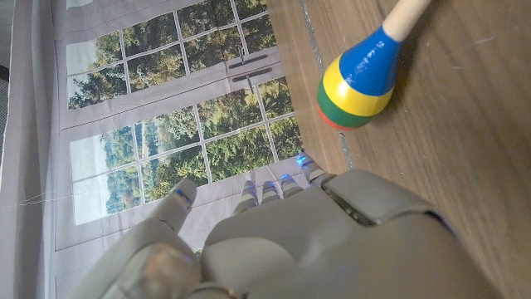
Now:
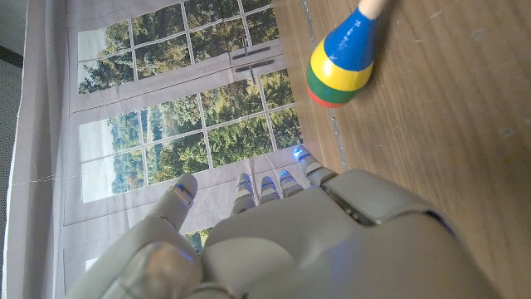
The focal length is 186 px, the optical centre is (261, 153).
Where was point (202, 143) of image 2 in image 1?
[200, 156]
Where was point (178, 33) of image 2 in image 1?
[172, 43]
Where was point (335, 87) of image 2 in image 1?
[351, 112]
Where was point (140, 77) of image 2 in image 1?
[133, 90]
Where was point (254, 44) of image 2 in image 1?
[250, 52]
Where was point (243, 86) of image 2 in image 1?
[241, 96]
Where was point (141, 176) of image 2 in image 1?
[137, 194]
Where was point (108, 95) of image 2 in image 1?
[100, 110]
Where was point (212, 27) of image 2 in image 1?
[207, 36]
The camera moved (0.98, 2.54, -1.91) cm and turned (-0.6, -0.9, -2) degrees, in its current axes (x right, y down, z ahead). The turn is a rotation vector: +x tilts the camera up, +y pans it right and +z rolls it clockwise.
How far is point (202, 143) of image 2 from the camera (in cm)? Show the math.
In image 1: (200, 156)
Lens distortion: small
With the camera's turn undone = (200, 156) rotated by (0.6, 0.9, 2) degrees = (203, 152)
Parallax in y = 152 − 143 = 9 px, too small to triangulate
Depth by eye ≈ 54.9 cm
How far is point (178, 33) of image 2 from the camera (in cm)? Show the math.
In image 1: (172, 43)
Lens distortion: small, but non-square pixels can throw off triangulation
Depth by eye ≈ 61.9 cm
